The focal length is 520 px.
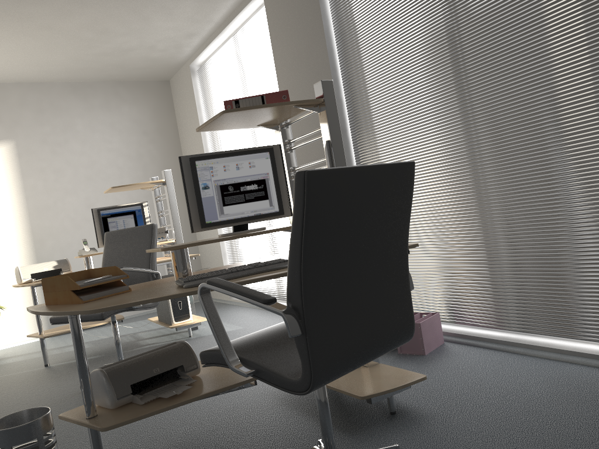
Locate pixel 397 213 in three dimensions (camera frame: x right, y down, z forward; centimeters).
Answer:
(30, -3, 159)

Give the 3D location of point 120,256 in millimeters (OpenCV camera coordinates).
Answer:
(-1323, 236, 3842)

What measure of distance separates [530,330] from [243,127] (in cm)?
192

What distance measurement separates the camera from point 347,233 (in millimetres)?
1437

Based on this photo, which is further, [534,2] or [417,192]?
[417,192]

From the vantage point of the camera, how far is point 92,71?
6.08 meters

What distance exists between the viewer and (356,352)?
4.87ft

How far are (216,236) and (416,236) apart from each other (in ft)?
11.2

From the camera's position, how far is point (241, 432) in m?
2.37

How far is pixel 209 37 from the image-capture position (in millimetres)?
5643

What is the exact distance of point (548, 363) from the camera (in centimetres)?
258

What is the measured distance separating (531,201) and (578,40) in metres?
0.79

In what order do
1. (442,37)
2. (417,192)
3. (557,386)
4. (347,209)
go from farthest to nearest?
(417,192) > (442,37) > (557,386) > (347,209)

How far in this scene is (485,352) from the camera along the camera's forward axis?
2.91 meters

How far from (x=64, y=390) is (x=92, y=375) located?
5.55 feet

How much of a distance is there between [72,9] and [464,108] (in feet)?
11.4

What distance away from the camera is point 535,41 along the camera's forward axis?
8.33ft

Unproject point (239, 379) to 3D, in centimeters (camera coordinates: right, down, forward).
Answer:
(-26, 67, 222)

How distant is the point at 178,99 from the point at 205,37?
135cm

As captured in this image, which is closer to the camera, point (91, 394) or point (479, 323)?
point (91, 394)

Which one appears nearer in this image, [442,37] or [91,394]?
[91,394]

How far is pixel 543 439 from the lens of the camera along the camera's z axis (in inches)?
72.8

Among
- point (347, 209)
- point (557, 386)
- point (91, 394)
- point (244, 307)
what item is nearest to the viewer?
point (347, 209)
